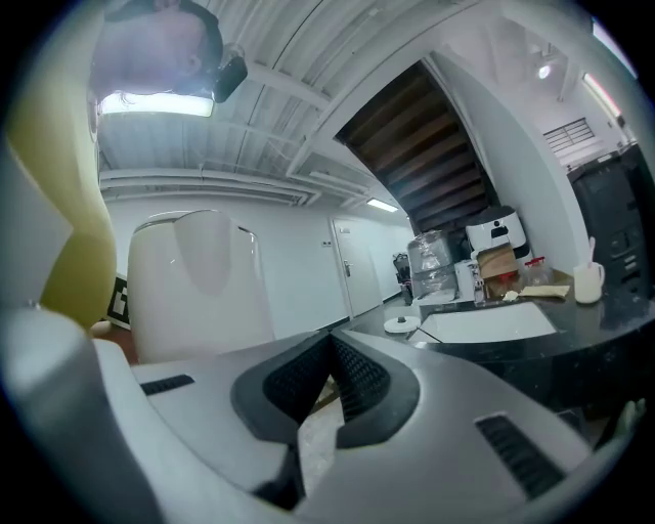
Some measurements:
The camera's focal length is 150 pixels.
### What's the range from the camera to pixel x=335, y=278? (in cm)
I'd estimate 293.2 centimetres.

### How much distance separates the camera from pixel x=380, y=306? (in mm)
Estimated at 3582 millimetres.

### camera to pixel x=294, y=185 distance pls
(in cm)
224.1 centimetres from the camera.

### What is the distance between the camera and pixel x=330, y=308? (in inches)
Roughly 106.4 inches from the viewpoint.

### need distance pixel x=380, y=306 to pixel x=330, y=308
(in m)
Just about 1.535 metres.

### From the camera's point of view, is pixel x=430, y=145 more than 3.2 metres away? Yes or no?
No.

